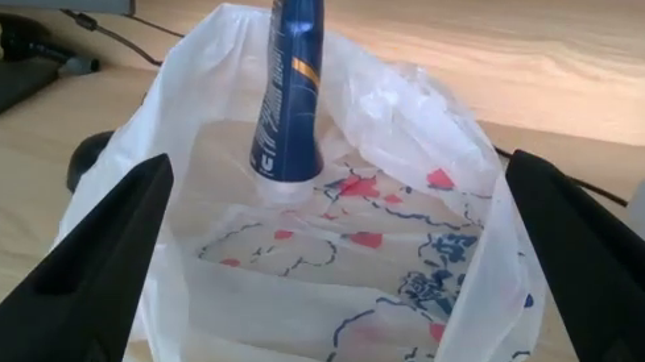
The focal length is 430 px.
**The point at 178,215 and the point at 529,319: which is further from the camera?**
point at 178,215

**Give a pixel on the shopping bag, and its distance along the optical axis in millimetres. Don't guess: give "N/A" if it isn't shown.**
339,275, 273 mm

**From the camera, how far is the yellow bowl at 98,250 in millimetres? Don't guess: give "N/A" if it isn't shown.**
N/A

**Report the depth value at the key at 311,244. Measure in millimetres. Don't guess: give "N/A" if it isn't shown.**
N/A

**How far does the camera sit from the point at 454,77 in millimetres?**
525

